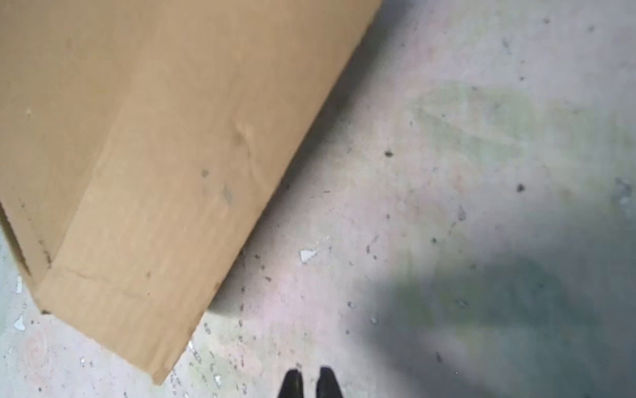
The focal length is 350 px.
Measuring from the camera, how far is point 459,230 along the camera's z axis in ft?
0.35

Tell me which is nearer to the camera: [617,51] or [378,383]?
[617,51]

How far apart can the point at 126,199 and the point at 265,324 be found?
68 millimetres

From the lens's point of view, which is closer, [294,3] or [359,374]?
[294,3]

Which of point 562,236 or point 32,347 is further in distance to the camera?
point 32,347

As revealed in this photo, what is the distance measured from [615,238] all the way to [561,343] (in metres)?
0.03

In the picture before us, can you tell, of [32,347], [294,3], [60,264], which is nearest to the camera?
[294,3]

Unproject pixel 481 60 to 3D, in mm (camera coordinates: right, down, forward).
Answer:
(49, -39, 107)

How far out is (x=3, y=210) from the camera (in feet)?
0.45

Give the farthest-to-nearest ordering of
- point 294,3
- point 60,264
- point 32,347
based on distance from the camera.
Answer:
point 32,347, point 60,264, point 294,3

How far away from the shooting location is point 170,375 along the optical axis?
159 mm

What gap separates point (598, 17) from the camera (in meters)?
0.09

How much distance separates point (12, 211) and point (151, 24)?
0.10 metres

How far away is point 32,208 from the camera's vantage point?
0.12 m

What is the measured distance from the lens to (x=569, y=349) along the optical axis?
0.09 metres

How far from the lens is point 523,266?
0.325 ft

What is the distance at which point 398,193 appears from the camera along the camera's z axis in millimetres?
116

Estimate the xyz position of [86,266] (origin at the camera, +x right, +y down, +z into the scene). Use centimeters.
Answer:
(-7.3, 2.0, 10.8)

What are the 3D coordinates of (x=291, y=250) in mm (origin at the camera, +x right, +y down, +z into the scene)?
(-10, 18, 133)

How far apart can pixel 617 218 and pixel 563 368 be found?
3.8cm

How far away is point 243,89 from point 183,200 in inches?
1.37

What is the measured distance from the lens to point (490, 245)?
0.10 meters

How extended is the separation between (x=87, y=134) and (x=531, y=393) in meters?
0.15
